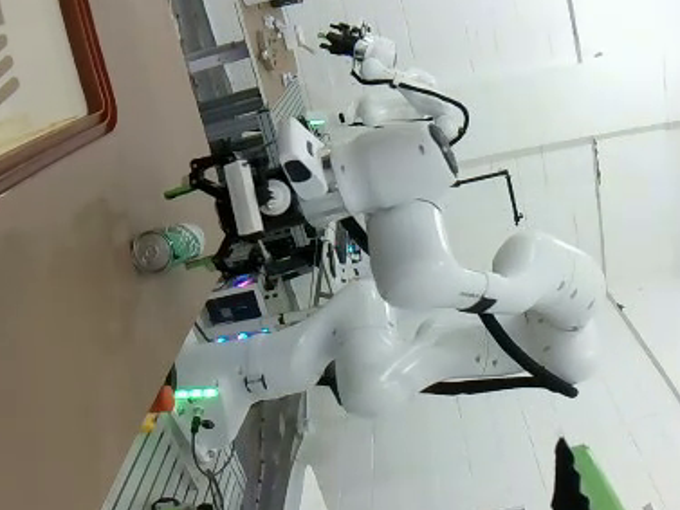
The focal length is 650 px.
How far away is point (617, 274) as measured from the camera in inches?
157.68

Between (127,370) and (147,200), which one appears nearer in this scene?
(127,370)

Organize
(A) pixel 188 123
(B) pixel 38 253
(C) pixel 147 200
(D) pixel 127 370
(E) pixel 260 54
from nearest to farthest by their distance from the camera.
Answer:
(B) pixel 38 253
(D) pixel 127 370
(C) pixel 147 200
(A) pixel 188 123
(E) pixel 260 54

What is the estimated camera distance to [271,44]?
2.552m

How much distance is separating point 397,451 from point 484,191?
159.0cm

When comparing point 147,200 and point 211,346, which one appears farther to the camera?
point 211,346

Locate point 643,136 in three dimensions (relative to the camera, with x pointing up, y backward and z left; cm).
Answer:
(75.2, -361.8, -182.2)

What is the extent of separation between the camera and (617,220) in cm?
385.5

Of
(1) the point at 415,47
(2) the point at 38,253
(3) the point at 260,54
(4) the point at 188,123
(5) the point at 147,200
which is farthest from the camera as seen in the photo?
(1) the point at 415,47

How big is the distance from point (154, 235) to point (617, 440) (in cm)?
291.8

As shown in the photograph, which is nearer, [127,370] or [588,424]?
[127,370]

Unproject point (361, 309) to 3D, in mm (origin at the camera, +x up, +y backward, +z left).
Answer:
(-83, -1004, -34)

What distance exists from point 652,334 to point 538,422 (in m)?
0.974

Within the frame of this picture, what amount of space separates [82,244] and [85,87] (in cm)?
36.5

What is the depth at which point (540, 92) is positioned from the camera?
140.82 inches

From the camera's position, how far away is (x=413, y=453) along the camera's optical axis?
11.031ft

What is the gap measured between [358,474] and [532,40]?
2.602 m

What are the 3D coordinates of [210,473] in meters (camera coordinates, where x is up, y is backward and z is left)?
(-0.380, -1.080, 0.230)

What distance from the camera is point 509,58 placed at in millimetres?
3514

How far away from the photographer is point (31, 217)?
540 millimetres

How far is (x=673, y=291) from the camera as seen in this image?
12.674ft

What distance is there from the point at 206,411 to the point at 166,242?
1.346 feet

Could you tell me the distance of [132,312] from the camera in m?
0.717
